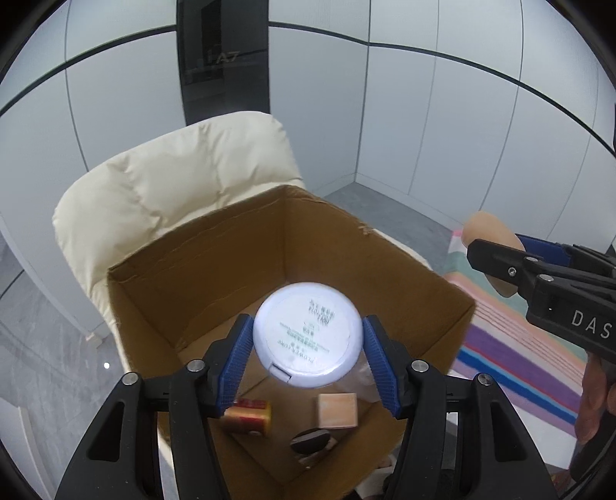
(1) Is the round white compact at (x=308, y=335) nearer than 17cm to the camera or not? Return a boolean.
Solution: true
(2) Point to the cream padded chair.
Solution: (x=173, y=189)
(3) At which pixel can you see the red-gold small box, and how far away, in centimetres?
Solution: (x=248, y=415), 24cm
